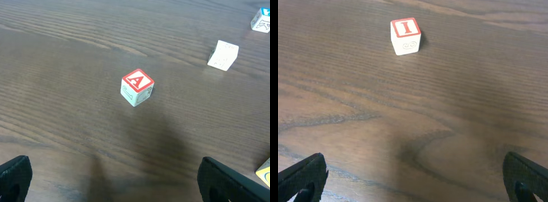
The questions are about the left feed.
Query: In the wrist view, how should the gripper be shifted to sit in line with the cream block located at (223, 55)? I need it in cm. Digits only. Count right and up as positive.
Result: (16.0, 1.7)
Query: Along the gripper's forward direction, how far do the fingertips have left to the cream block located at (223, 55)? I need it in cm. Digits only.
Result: 19.6
